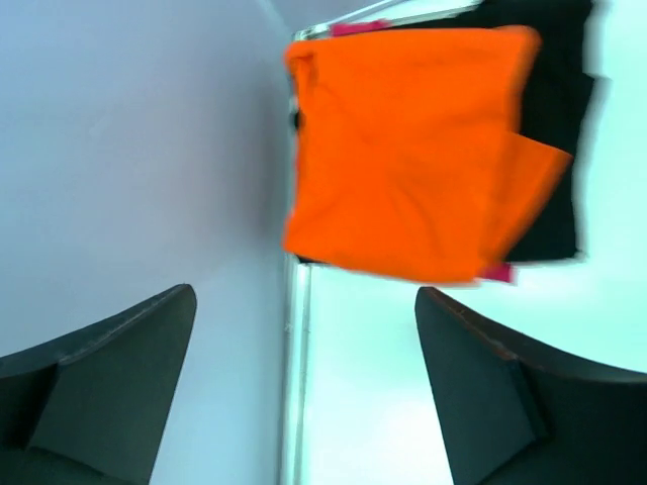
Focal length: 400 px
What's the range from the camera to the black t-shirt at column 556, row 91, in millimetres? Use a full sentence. Seen from the camera, the black t-shirt at column 556, row 91 lies at a depth of 348 mm.
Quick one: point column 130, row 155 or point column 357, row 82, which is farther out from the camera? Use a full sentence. Depth comparison of point column 357, row 82 and point column 130, row 155: the farther is point column 357, row 82.
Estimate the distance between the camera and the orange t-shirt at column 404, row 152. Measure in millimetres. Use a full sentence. Relative to the camera, the orange t-shirt at column 404, row 152 sits at a depth of 326 mm.
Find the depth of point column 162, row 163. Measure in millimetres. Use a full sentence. From the viewpoint of this photo, point column 162, row 163 is 330 mm away.
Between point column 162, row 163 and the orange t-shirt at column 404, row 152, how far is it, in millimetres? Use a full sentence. Measured in 3D, the distance from the orange t-shirt at column 404, row 152 to point column 162, row 163 is 203 mm.
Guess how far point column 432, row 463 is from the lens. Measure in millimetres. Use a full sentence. The scene depth at point column 432, row 463 is 397 mm.
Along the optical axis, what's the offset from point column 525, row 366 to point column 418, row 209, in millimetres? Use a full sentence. Taking point column 525, row 366 as the reference, point column 418, row 209 is farther away by 247 mm.
